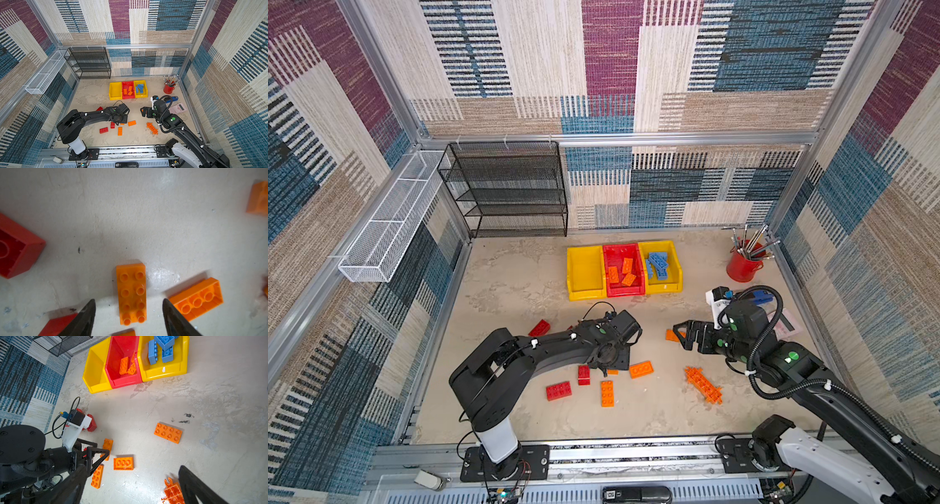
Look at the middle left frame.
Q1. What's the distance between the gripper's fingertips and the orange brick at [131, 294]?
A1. 0.011m

